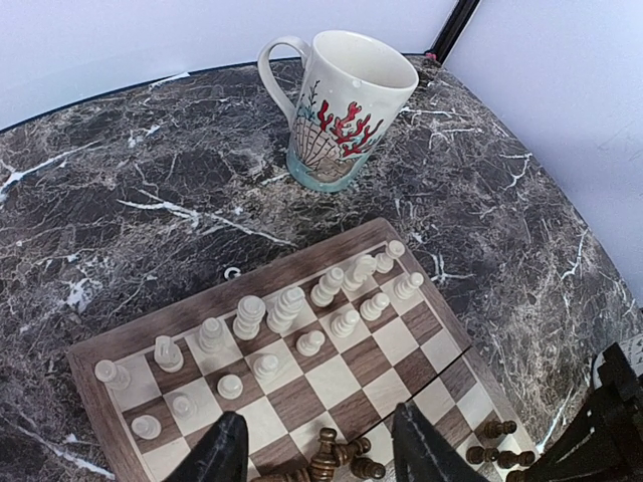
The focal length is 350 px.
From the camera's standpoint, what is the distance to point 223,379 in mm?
202

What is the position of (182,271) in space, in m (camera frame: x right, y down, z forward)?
(-0.105, 0.024, 0.266)

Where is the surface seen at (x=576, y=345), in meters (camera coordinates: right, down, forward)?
(0.337, 0.132, 0.338)

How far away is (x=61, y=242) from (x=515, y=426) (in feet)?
1.329

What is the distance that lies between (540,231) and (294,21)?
47.7cm

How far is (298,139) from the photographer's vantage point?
12.01 inches

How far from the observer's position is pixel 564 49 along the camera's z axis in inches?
18.10

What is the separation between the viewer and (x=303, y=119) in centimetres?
28.6

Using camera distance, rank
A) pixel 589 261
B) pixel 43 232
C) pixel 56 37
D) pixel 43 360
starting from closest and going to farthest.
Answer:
pixel 43 360 → pixel 43 232 → pixel 56 37 → pixel 589 261

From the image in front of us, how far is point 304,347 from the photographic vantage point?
0.227 m

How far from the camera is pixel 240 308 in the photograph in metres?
0.193

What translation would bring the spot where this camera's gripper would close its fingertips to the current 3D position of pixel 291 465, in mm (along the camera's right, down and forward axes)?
(-16, 89, 98)

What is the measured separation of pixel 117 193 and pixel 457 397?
13.62 inches

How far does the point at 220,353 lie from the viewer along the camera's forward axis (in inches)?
8.58

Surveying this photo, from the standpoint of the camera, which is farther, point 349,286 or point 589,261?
point 589,261

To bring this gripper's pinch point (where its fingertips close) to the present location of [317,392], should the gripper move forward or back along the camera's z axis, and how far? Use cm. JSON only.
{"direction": "forward", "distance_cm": 12.9}

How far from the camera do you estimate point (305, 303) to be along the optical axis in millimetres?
254

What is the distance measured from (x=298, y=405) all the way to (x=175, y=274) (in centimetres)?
14.0

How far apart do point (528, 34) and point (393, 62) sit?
49.1 cm

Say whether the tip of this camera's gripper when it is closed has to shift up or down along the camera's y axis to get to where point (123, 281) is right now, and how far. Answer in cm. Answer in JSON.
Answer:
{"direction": "up", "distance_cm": 2.3}

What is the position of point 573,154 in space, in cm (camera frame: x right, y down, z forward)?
(51.1, -17.3, 52.8)

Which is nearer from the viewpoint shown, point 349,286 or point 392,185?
point 349,286

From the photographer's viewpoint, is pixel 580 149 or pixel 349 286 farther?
pixel 580 149

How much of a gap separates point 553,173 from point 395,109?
0.533m

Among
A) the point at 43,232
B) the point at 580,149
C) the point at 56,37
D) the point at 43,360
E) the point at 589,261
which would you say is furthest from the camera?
the point at 580,149

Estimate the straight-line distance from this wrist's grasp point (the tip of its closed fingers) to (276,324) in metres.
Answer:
0.137

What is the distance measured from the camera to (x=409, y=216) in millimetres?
364
